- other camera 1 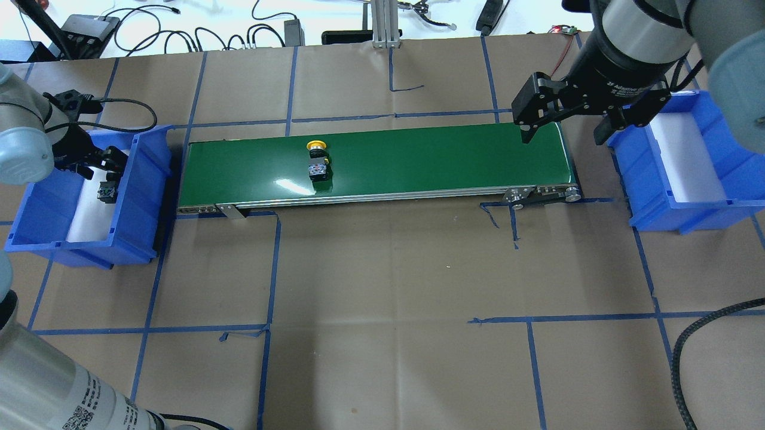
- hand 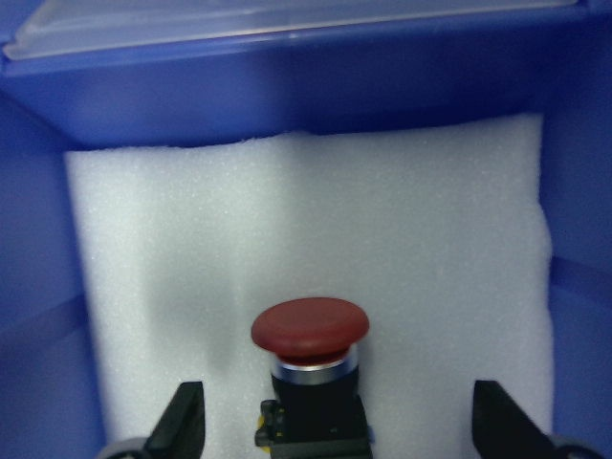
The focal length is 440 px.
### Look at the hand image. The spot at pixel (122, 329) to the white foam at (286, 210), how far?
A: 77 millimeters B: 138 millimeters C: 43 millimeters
A

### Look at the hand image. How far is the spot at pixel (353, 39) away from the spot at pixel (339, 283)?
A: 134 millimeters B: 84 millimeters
B

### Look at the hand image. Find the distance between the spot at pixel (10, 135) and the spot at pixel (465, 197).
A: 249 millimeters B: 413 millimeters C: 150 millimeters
C

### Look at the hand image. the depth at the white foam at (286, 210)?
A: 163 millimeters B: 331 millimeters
A

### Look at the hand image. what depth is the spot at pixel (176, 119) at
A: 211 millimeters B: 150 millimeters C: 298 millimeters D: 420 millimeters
B

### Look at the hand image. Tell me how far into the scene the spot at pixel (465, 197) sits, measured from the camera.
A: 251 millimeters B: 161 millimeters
B

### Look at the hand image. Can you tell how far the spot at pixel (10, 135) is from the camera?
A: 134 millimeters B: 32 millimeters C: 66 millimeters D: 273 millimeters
A

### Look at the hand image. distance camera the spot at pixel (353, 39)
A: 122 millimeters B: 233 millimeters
A

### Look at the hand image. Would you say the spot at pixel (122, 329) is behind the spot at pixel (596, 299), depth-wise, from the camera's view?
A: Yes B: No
A

